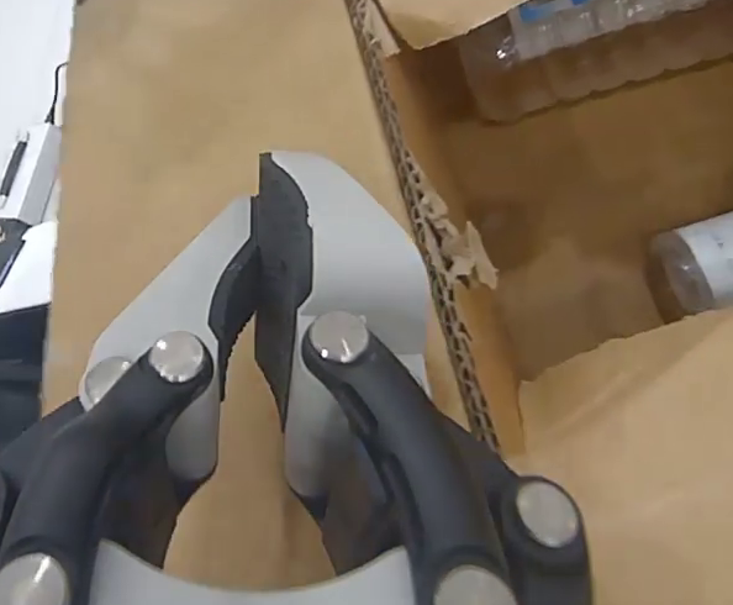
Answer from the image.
(1) is the point at (546, 342) behind the point at (399, 252) depth-wise
(yes/no)
Solution: yes
(2) please estimate depth for the point at (66, 480)
A rough figure will do.
Solution: 66 mm
(3) How far away does the point at (1, 187) sit from the point where this was shot? A rough figure will do.
Solution: 1203 mm
(4) Check whether the distance from the camera to the point at (342, 317) exceeds 40 mm. (yes/no)
Solution: yes
(5) Where along the depth axis is the point at (24, 17), counting from the camera? A rough figure will do.
Solution: 1440 mm
